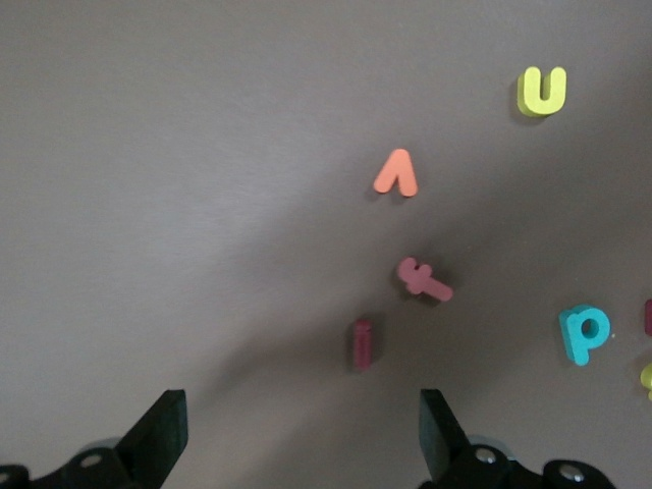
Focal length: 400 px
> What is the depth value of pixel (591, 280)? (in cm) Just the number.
22.6
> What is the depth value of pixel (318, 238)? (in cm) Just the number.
21.7
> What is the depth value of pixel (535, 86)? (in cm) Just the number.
21.0
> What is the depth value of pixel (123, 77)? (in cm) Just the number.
20.4
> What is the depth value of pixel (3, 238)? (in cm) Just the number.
20.8
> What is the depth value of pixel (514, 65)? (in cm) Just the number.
21.3
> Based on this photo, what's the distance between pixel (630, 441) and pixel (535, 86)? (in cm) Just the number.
21.7
